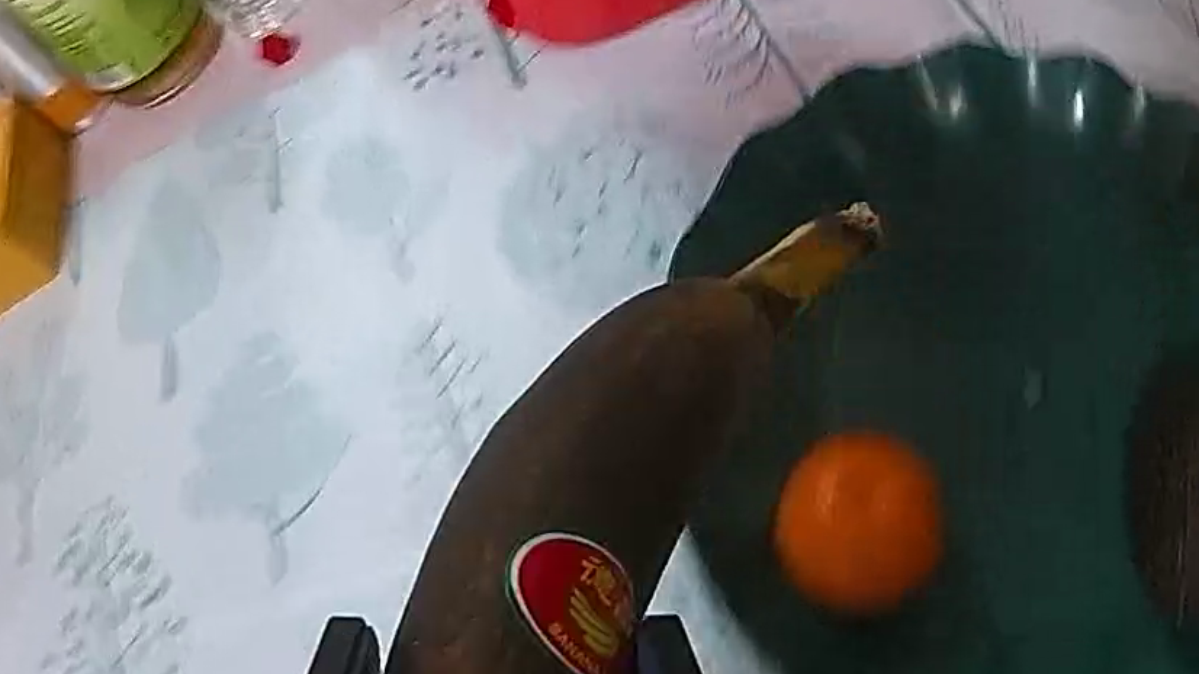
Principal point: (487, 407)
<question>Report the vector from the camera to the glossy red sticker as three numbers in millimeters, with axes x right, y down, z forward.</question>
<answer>11, 24, 107</answer>
